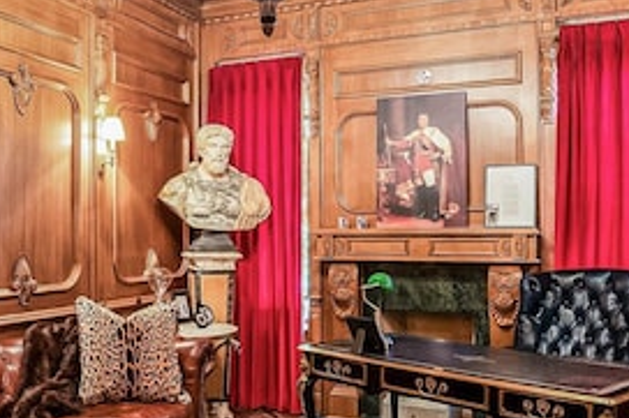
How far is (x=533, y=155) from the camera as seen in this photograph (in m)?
5.45

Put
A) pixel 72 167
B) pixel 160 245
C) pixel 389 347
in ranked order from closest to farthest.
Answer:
pixel 389 347 < pixel 72 167 < pixel 160 245

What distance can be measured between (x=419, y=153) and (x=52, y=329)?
3.01 m

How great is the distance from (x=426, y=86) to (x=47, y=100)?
109 inches

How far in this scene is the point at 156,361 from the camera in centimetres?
403

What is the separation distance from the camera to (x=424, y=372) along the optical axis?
349 centimetres

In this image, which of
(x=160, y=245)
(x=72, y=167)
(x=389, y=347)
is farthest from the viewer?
(x=160, y=245)

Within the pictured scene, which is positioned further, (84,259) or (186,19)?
(186,19)

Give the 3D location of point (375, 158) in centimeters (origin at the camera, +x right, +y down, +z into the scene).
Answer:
(45, -38, 581)

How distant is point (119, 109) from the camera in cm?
532

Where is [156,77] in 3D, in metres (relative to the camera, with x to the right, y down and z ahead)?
(-1.27, -1.04, 5.80)

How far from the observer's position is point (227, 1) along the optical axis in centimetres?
627

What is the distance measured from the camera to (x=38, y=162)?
176 inches

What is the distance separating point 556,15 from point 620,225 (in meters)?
1.53

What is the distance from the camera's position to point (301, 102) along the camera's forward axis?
19.7 feet

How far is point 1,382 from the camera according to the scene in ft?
11.8

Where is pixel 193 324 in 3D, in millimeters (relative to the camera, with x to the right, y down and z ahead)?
(-886, 840, 5182)

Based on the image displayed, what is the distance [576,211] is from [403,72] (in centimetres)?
162

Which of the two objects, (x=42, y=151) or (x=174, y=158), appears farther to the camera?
(x=174, y=158)

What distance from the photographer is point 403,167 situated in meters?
5.68

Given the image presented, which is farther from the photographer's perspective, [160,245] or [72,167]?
[160,245]

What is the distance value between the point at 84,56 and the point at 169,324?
2027mm

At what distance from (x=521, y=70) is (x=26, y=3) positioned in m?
3.40
